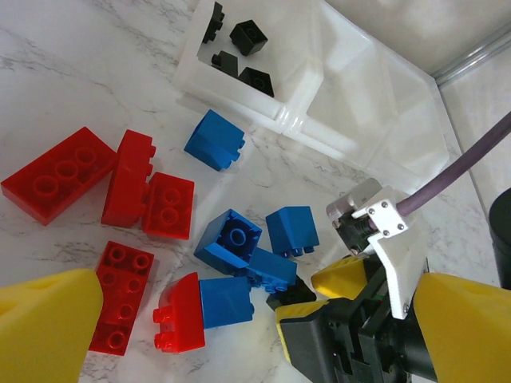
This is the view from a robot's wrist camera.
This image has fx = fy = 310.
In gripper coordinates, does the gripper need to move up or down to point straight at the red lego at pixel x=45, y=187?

Down

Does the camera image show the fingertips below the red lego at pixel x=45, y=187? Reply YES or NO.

YES

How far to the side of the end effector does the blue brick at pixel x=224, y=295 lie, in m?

Left: 0.023 m

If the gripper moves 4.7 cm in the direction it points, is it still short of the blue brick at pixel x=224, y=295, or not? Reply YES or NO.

YES

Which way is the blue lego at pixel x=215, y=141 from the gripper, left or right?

Left

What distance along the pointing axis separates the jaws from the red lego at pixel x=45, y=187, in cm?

9.8 cm

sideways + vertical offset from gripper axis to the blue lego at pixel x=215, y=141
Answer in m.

Left: 0.037 m, down: 0.023 m

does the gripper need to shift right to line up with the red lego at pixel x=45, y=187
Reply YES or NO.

NO

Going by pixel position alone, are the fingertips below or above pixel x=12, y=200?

Below

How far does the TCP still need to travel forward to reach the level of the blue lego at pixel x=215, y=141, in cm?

18.4 cm

